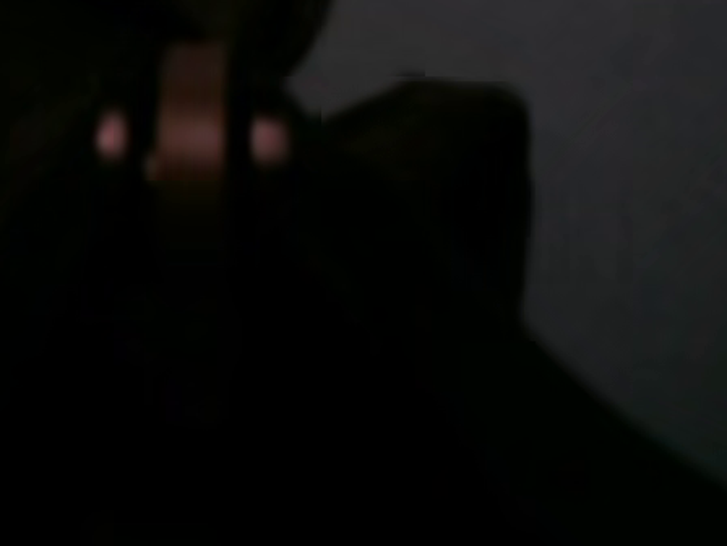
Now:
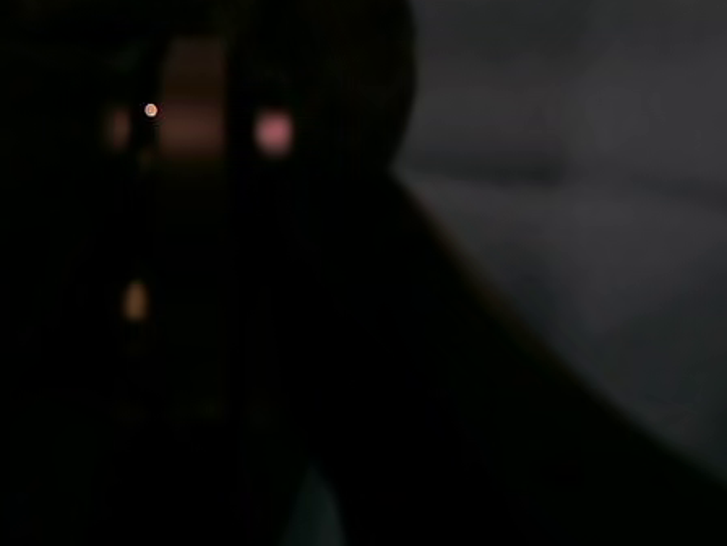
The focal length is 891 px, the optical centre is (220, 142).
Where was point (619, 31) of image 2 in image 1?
out of view
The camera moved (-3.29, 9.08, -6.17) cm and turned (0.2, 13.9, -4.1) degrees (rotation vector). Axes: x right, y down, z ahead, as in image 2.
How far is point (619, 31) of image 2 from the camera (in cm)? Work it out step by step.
Same point in image 1: out of view, so can't triangulate
Depth: about 23.5 cm
